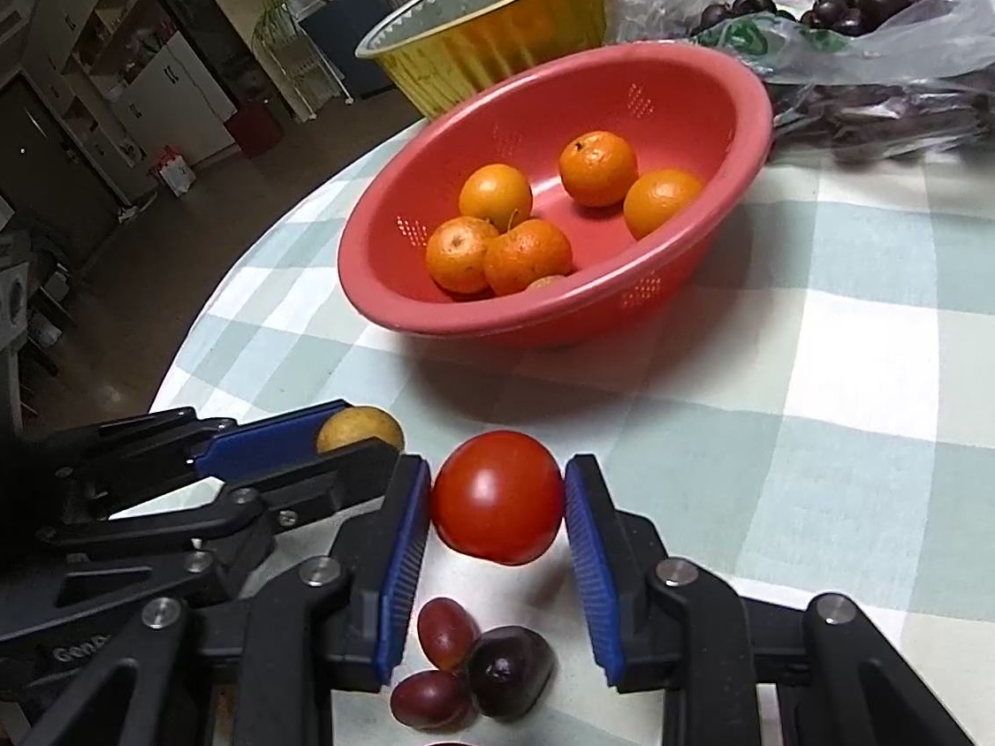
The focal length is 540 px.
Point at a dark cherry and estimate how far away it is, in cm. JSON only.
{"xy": [510, 663], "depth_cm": 12.4}
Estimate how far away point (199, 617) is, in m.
0.070
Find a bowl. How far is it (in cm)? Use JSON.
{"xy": [687, 104], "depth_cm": 23.0}
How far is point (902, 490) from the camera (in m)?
0.120
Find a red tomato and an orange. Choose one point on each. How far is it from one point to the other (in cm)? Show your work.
Red tomato: at (495, 503), depth ≈ 10.9 cm
Orange: at (593, 164), depth ≈ 24.5 cm
Gap across the image ≈ 12.4 cm
Depth gap = 24.5 - 10.9 = 13.6 cm
Distance = √(gap across the image² + depth gap²) = √(12.4² + 13.6²) = 18.4 cm
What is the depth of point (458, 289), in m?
0.256
